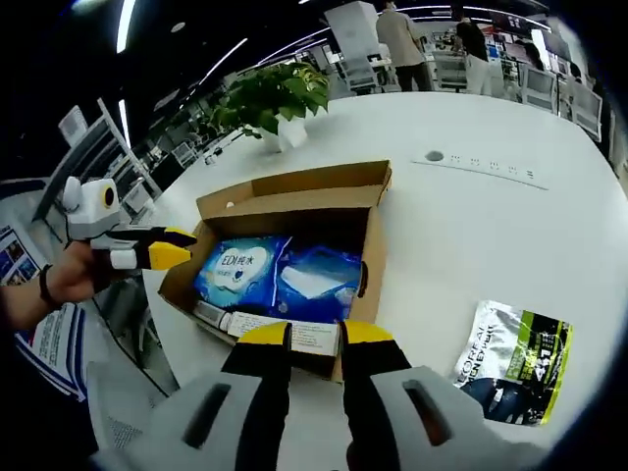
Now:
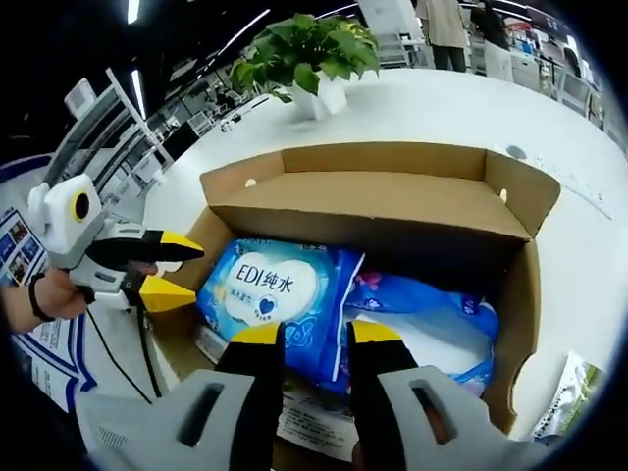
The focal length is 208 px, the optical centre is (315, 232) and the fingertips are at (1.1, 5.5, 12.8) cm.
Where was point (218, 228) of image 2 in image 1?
[208, 235]
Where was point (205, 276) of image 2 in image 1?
[200, 267]
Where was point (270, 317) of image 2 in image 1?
[240, 279]
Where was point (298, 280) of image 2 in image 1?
[257, 257]
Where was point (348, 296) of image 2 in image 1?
[280, 258]
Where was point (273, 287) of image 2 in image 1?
[242, 263]
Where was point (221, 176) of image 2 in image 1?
[209, 200]
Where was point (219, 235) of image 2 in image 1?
[209, 240]
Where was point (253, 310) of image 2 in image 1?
[231, 278]
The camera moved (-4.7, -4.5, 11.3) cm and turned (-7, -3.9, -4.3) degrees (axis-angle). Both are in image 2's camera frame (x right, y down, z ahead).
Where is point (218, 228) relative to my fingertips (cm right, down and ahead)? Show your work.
Match in image 1: (208, 235)
Lens distortion: small
Corrected for the turn = (208, 235) rotated by (7, 3.9, 4.3) degrees = (226, 202)
Disparity in y = 202 − 228 = -26 px
Pixels from centre = 202 − 232 = -30 px
Depth = (focal length × move down − pixels from centre × move ahead) / disparity = (208 × (-4.5) − (-30) × 11.3) / (-26) = (-936 − (-339)) / (-26) = -597 / (-26) = 23.0 cm
Right of the camera ≈ -11.6 cm
Down from the camera ≈ -0.6 cm
From the fingertips = (right, down, depth) − fingertips = (-11.6, -0.6, 23.0) − (1.1, 5.5, 12.8) = (-12.7, -6.1, 10.2) cm
Would closing now pinch that exact spot? no
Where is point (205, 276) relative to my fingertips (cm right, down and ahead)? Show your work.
Match in image 1: (200, 267)
Lens distortion: significant, but it mostly cancels in the depth
Corrected for the turn = (200, 267) rotated by (7, 3.9, 4.3) degrees = (218, 233)
Disparity in y = 233 − 276 = -43 px
Pixels from centre = 233 − 232 = 1 px
Depth = (focal length × move down − pixels from centre × move ahead) / disparity = (208 × (-4.5) − 1 × 11.3) / (-43) = (-936 − 11.3) / (-43) = -947.3 / (-43) = 22.0 cm
Right of the camera ≈ -13.1 cm
Down from the camera ≈ 5.2 cm
From the fingertips = (right, down, depth) − fingertips = (-13.1, 5.2, 22.0) − (1.1, 5.5, 12.8) = (-14.2, -0.3, 9.2) cm
Would closing now pinch that exact spot? no
